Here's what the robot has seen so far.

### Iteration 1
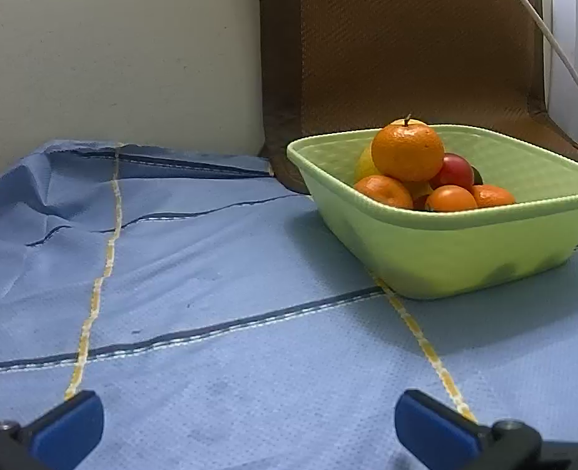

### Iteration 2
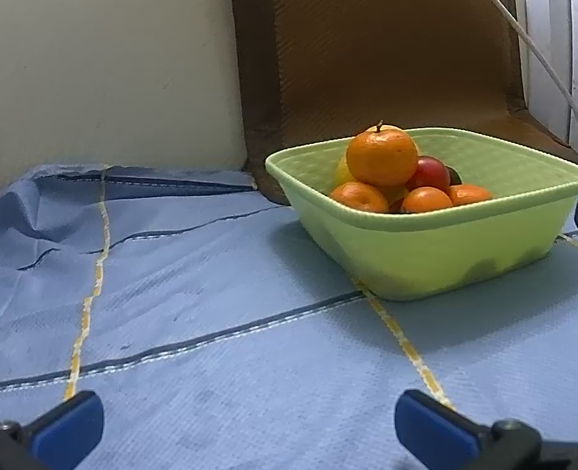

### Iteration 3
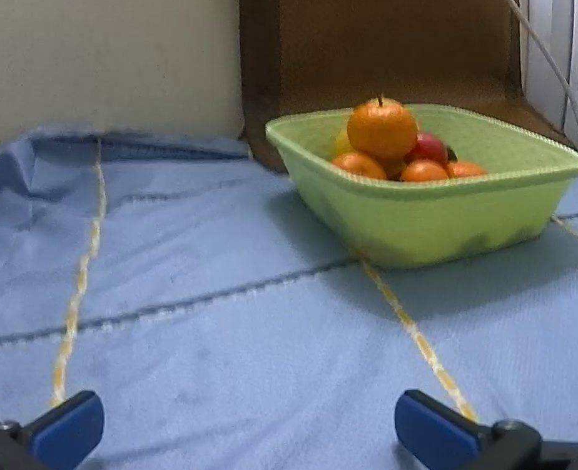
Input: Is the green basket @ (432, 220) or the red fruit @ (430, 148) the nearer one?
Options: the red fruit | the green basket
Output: the green basket
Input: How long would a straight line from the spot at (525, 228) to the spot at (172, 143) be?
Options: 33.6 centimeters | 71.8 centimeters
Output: 33.6 centimeters
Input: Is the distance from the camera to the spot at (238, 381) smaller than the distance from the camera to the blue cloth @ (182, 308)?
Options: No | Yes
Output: Yes
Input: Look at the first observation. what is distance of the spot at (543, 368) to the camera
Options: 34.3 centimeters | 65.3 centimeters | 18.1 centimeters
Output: 18.1 centimeters
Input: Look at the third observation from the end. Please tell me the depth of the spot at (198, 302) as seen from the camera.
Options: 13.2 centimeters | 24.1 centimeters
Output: 24.1 centimeters
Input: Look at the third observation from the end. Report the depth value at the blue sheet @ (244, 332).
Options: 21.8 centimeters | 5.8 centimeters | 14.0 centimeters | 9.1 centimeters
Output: 21.8 centimeters
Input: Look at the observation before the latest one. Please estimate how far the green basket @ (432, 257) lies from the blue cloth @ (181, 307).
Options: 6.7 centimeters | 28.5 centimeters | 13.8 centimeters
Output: 13.8 centimeters
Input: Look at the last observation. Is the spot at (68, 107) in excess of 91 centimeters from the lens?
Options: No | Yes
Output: No
